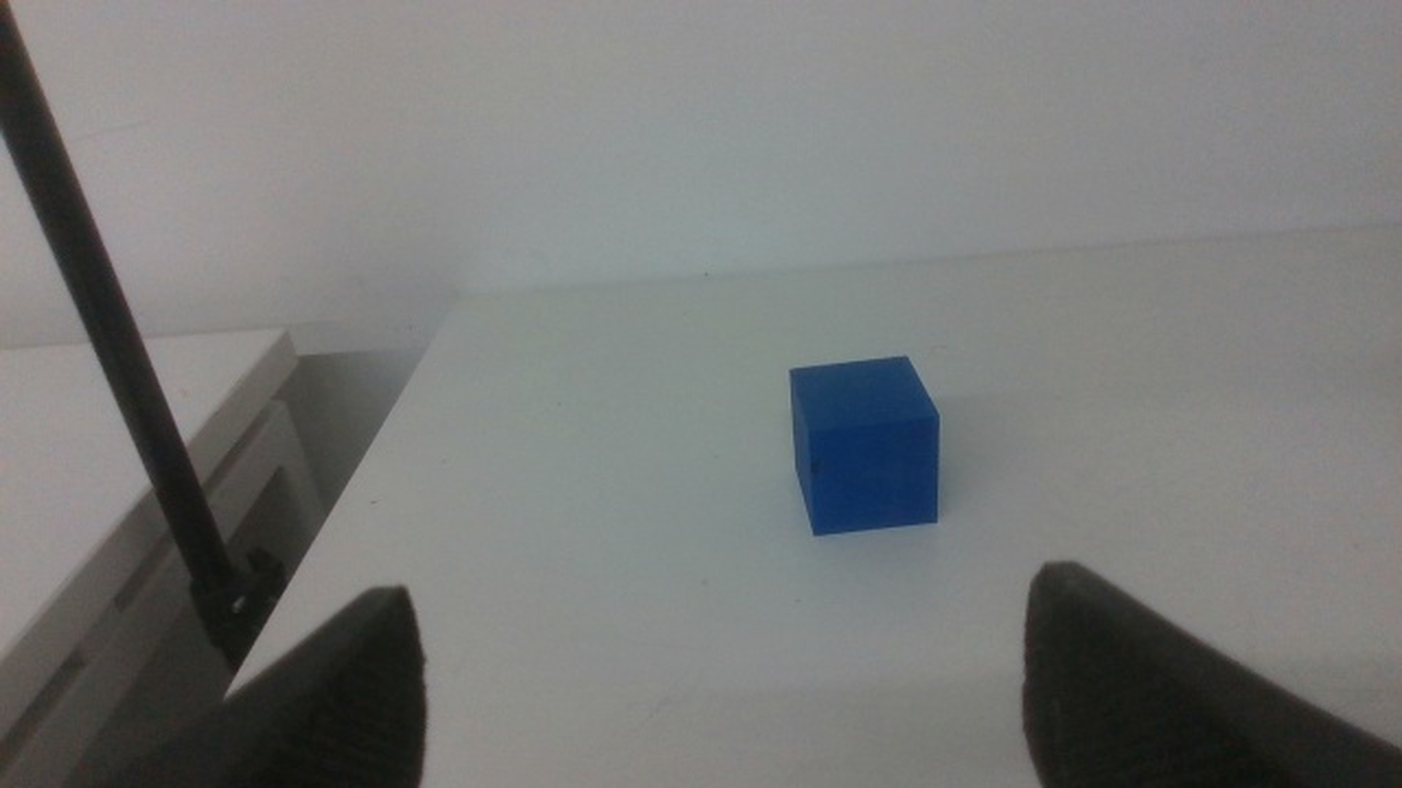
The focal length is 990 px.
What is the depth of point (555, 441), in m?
0.49
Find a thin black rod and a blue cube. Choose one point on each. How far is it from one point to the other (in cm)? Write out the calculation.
Thin black rod: at (31, 130), depth ≈ 38.5 cm
Blue cube: at (864, 406), depth ≈ 38.2 cm
Offset in the image plane ≈ 34.0 cm
Depth offset = 38.5 - 38.2 = 0.3 cm
Straight-line distance = √(offset in the image plane² + depth offset²) = √(34.0² + 0.3²) = 34.0 cm
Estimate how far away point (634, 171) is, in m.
0.62
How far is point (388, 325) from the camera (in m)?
0.68
